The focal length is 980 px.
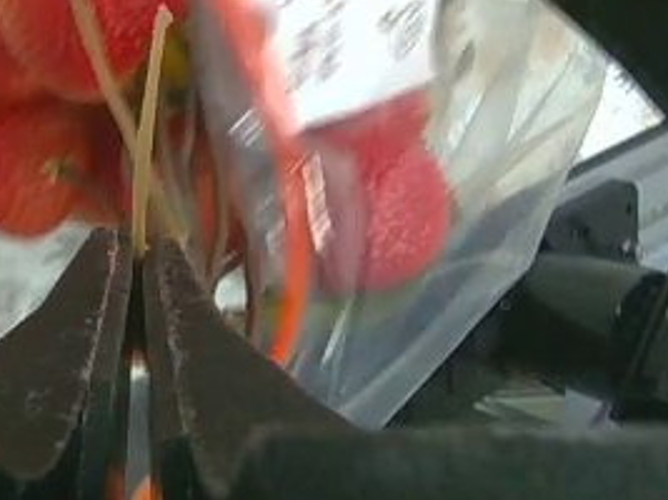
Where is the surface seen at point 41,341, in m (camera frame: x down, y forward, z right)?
(0.009, 0.097, -0.029)

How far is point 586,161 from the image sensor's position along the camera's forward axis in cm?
51.9

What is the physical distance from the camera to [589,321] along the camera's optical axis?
44.1 cm

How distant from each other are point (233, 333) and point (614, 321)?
35.3 cm

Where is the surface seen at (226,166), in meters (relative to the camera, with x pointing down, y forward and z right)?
(-0.014, 0.167, -0.018)

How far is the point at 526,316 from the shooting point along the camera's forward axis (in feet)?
1.513

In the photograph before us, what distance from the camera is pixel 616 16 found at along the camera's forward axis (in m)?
0.238

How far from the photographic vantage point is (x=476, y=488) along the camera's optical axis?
35 millimetres

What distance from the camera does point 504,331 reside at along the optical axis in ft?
1.544

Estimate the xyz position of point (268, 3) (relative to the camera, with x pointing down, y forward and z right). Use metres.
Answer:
(-0.041, 0.161, -0.011)

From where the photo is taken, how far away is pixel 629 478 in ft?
0.118

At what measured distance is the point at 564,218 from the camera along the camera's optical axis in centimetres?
49.9

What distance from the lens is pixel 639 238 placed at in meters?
0.564
